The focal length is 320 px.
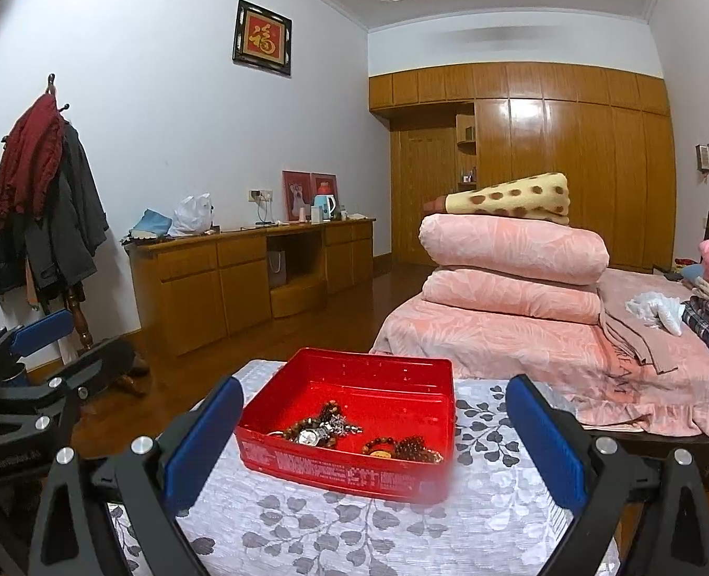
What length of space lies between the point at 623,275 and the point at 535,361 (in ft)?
4.69

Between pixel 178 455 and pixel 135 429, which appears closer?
pixel 178 455

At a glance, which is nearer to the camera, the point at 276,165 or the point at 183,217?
the point at 183,217

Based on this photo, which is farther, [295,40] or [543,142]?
[543,142]

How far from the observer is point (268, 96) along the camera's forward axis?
90.47 inches

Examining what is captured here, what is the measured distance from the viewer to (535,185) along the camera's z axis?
89.9cm

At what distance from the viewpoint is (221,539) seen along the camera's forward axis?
225 millimetres

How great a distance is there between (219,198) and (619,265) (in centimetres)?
367.2

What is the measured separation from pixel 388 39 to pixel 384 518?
4521 millimetres

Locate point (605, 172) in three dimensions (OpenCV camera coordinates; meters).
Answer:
(2.476, -1.173, 2.313)

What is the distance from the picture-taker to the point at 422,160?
3828 millimetres

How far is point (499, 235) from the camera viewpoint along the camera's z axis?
92.2cm

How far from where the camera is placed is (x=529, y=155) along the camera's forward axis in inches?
107.40

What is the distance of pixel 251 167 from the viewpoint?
2.31 meters

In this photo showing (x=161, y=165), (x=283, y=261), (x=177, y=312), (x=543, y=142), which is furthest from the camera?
(x=543, y=142)

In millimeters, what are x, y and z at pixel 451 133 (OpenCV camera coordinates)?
(1169, -1913, 3521)

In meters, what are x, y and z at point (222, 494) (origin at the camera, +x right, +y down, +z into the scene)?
(-0.155, 0.233, 0.287)

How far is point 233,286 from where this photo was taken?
5.947 ft

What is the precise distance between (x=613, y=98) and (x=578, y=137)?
0.68 m

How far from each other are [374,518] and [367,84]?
13.879 feet

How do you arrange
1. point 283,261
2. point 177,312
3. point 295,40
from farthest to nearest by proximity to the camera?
1. point 295,40
2. point 283,261
3. point 177,312

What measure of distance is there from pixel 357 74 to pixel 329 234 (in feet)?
7.46

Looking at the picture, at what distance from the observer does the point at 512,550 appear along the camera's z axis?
0.20 meters
